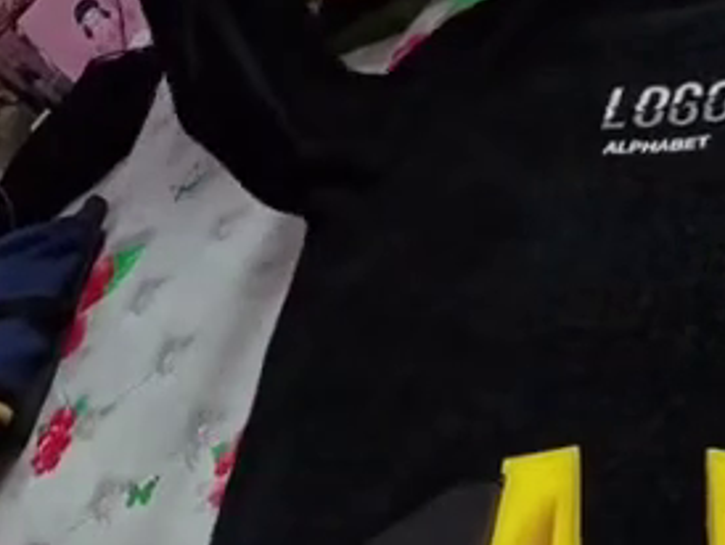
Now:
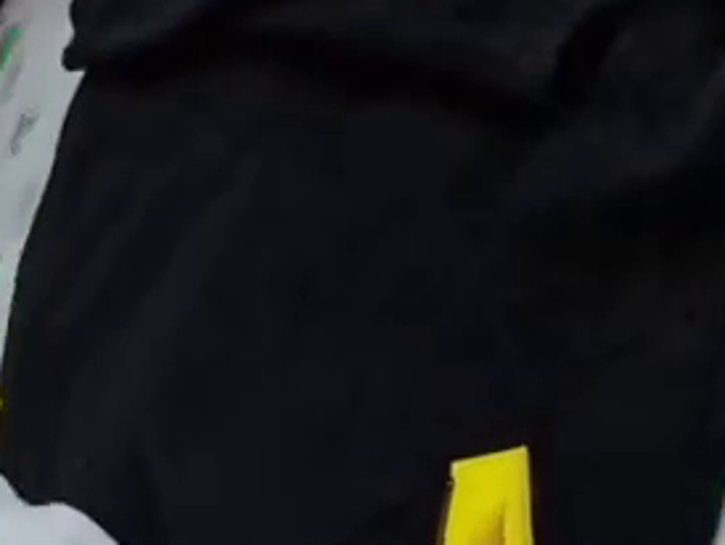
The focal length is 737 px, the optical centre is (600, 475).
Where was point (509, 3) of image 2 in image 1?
out of view
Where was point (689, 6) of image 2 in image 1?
out of view
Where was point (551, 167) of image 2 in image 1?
out of view
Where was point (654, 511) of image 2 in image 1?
out of view
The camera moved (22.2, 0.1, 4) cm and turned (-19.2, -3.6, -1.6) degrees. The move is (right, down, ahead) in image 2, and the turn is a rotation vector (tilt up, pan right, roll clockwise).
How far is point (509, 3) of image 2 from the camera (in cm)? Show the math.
Match in image 1: out of view, so can't triangulate
Depth by eye ≈ 28.6 cm
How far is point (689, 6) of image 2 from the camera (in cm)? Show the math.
Match in image 1: out of view, so can't triangulate
Depth by eye ≈ 25.5 cm
